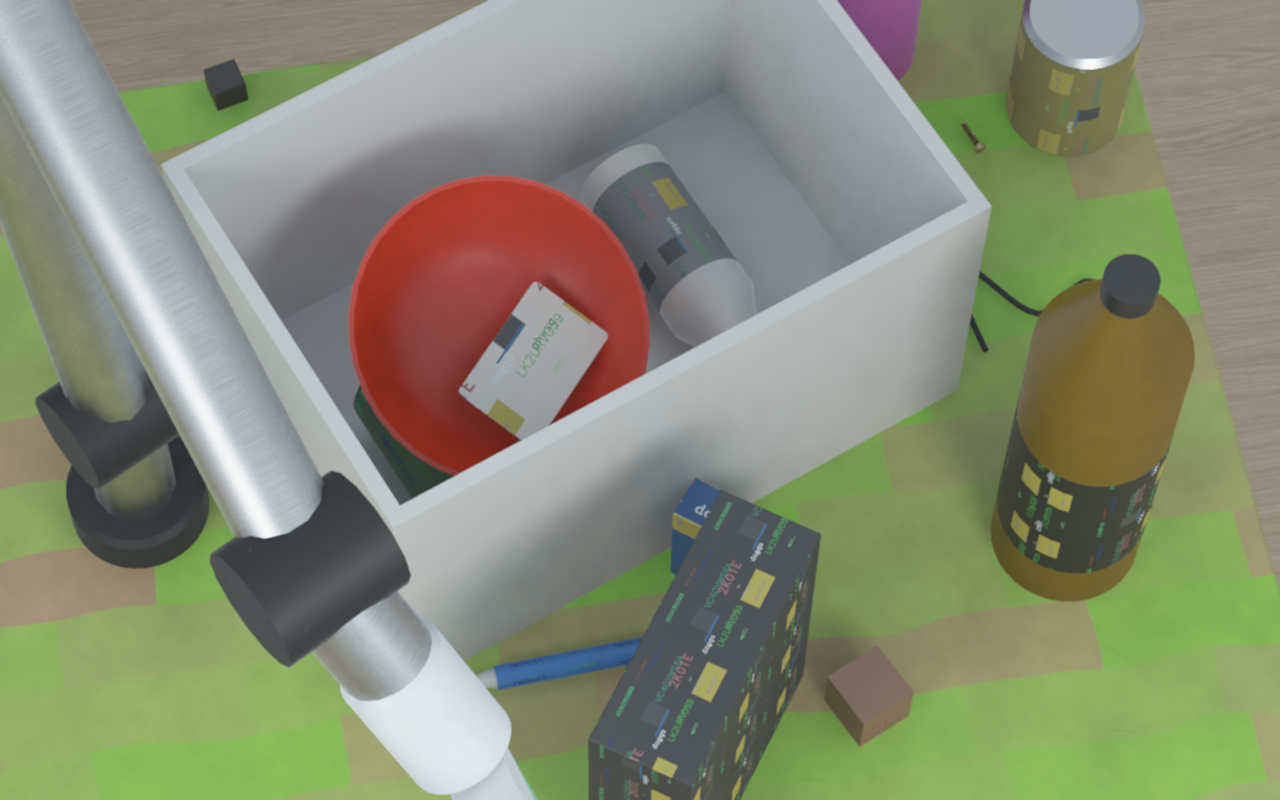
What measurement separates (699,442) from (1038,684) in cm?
25.2

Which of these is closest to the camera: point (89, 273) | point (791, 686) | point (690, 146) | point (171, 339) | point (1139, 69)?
point (171, 339)

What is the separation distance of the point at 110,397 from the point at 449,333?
215 mm

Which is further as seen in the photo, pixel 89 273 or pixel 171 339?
pixel 89 273

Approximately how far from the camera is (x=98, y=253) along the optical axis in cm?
166.2

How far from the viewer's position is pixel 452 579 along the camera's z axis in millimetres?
2061

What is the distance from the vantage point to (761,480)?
219.6cm

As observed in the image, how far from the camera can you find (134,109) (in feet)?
7.666

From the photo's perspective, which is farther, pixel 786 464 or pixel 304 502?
pixel 786 464

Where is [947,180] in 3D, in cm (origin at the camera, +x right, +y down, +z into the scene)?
(17.1, -12.2, 207.1)

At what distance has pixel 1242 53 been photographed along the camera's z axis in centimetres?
340.8

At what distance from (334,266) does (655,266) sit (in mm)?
194

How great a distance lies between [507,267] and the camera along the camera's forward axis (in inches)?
85.39

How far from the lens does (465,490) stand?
6.480 ft

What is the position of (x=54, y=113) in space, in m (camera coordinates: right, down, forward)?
(-0.260, -0.127, 1.652)

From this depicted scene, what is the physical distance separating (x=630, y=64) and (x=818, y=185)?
0.137 metres

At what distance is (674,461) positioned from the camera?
2.100 metres
